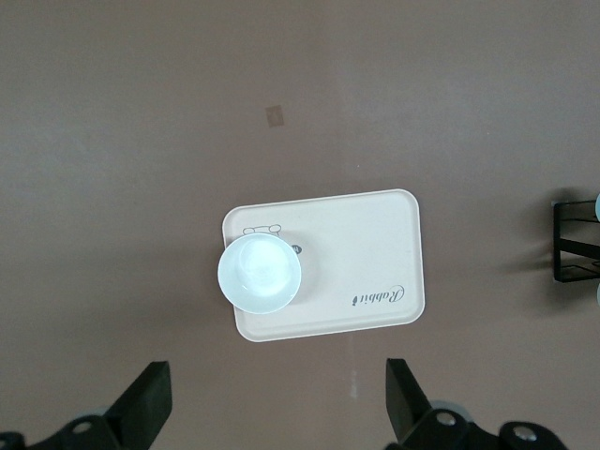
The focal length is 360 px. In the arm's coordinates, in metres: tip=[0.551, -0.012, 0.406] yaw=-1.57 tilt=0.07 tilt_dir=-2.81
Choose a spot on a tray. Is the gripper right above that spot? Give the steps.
Tray: pixel (357, 241)
Going straight down, the gripper lands at: (290, 228)
Offset right in the image: about 0.106 m
Offset up in the image: about -0.022 m
Image right, in the arm's axes = (cos(yaw), sin(yaw)) = (cos(-1.57), sin(-1.57)) = (0.001, -1.000)
Image up, in the arm's axes = (-sin(yaw), cos(yaw)) = (1.000, 0.001)
Move = offset right * image right + offset up * image up = 0.106 * (0.001, -1.000) + (-0.022) * (1.000, 0.001) = (-0.022, -0.106) m
New position = tip + move = (0.551, -0.012) + (-0.022, -0.106) = (0.529, -0.118) m
Length of the move = sqrt((-0.022)^2 + (-0.106)^2) = 0.108 m
Lined up (within 0.02 m)? 0.108 >= 0.02, so no
